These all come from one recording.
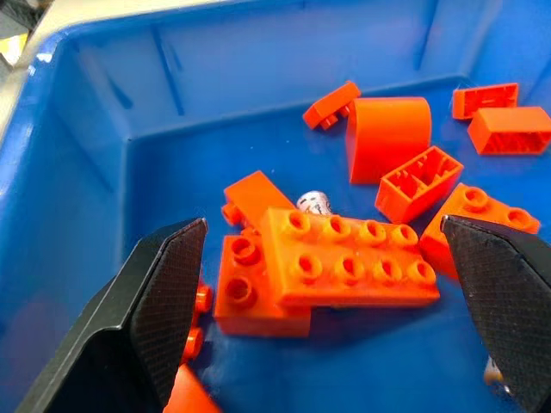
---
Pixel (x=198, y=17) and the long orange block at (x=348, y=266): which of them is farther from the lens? pixel (x=198, y=17)
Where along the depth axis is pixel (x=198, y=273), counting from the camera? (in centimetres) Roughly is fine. 9 cm
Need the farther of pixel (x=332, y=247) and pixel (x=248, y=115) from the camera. pixel (x=248, y=115)
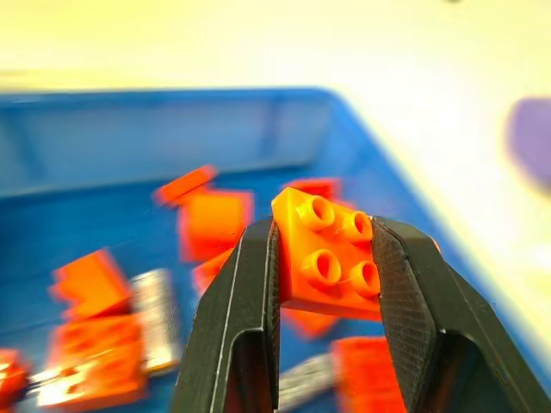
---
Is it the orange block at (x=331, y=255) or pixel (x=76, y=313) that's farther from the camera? pixel (x=76, y=313)
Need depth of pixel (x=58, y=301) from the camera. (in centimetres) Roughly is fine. 16 cm
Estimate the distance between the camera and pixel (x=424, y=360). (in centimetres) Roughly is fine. 6 cm
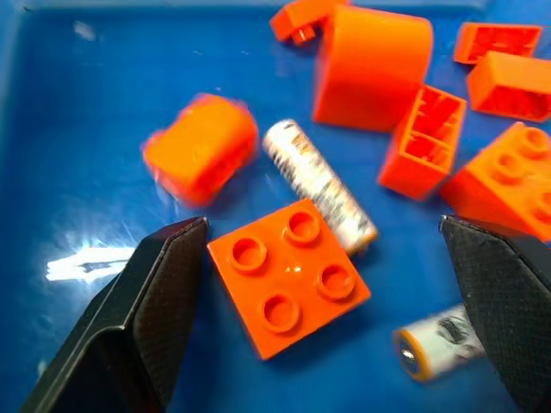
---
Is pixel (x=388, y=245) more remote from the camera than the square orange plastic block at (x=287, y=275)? yes
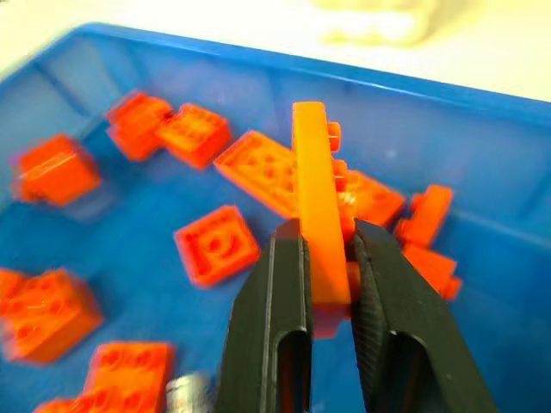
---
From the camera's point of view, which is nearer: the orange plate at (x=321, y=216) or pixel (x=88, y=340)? the orange plate at (x=321, y=216)
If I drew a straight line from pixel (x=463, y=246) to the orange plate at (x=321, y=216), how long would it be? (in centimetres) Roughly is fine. 10 cm
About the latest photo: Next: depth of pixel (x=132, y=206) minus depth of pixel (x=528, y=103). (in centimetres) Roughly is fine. 10 cm
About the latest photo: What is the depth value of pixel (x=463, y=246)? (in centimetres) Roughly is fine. 15 cm
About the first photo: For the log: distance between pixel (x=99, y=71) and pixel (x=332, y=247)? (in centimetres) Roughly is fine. 15 cm
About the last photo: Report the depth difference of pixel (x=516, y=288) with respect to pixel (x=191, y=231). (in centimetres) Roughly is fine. -3 cm
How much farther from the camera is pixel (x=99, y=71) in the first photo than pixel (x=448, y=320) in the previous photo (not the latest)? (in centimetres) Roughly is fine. 8 cm
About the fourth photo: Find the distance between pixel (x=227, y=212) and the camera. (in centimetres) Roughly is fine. 18 cm
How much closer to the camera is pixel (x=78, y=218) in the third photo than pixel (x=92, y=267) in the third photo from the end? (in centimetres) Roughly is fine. 6 cm
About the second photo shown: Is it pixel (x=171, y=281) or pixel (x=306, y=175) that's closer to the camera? pixel (x=171, y=281)
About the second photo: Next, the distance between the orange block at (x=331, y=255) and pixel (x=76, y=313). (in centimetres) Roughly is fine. 13 cm
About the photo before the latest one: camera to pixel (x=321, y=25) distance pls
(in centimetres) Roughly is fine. 15 cm
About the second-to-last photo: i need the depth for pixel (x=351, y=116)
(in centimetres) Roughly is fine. 13 cm
